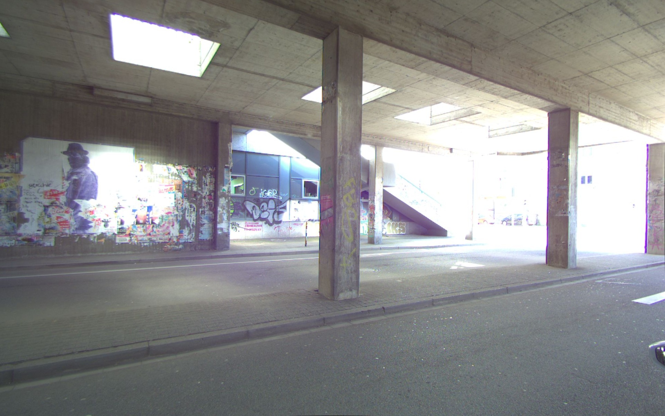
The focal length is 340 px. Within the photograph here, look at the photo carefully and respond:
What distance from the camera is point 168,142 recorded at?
454 inches

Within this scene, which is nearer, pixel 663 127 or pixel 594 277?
pixel 594 277

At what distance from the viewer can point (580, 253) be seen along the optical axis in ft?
40.8

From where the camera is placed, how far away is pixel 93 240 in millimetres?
10477

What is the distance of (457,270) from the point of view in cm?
765

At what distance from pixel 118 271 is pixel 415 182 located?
17.9 m

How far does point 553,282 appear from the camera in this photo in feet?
23.5

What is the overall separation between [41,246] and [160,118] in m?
5.04

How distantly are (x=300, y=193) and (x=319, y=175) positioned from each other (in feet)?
41.3

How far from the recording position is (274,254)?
37.3 ft

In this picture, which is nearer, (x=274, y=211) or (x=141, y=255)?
(x=141, y=255)

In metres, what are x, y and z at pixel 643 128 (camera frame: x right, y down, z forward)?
(10.56, -2.71, 11.69)

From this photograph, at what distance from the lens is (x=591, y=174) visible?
42.3 meters

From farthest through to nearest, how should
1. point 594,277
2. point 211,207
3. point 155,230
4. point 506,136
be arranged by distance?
point 506,136 → point 211,207 → point 155,230 → point 594,277

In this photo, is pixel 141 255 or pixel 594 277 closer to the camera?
pixel 594 277

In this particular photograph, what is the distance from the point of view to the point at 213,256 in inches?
433

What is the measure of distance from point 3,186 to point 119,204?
8.94ft

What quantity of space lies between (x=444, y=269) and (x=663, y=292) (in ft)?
13.5

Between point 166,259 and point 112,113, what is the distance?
4.78 m

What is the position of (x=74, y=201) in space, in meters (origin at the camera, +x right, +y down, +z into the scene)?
(-7.81, -0.27, 10.23)

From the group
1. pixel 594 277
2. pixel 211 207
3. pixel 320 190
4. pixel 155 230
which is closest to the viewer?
pixel 320 190

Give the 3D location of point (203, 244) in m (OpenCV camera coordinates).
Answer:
(-4.70, 1.16, 12.17)

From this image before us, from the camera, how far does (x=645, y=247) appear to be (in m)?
13.0
